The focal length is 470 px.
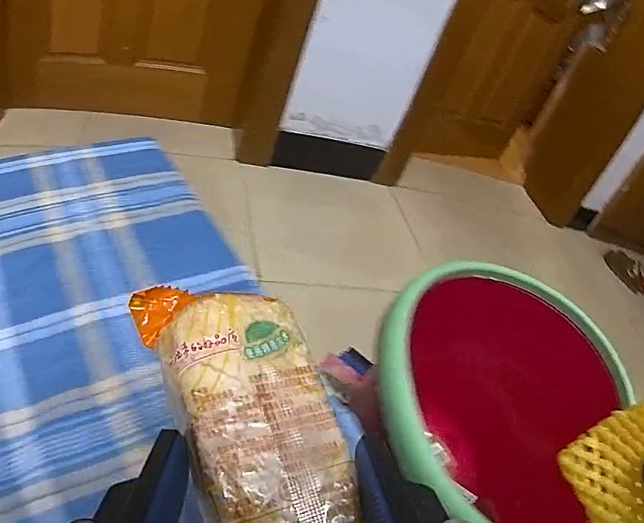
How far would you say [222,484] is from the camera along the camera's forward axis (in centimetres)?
9.4

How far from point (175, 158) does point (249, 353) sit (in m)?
1.264

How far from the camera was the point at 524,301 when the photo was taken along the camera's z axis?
1.307 feet

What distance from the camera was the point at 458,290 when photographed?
1.260 feet

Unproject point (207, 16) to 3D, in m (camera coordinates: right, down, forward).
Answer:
(-0.313, -0.730, 1.211)

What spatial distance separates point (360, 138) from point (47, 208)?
1.228 metres

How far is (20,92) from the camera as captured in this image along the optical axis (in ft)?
3.945

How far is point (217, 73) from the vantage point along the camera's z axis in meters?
1.348

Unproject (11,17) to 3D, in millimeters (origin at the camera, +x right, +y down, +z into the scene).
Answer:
(-884, -771, 1028)

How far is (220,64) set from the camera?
52.34 inches

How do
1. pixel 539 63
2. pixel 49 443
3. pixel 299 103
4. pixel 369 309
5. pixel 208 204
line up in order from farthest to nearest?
pixel 539 63
pixel 299 103
pixel 208 204
pixel 369 309
pixel 49 443

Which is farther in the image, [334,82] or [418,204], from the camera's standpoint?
[418,204]

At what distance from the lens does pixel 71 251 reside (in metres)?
0.243

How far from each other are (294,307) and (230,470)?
91.9cm

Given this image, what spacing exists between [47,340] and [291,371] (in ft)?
0.493

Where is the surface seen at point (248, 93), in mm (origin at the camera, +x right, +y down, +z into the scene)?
(-205, -496, 1302)

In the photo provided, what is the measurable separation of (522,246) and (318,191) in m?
0.785

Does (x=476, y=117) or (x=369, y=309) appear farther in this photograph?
(x=476, y=117)

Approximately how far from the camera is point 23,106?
124.6 centimetres

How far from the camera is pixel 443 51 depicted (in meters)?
1.217

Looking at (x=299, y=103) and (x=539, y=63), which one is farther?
(x=539, y=63)

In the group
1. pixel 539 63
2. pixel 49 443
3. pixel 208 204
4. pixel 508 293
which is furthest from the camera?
pixel 539 63

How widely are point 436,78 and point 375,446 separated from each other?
1.357m
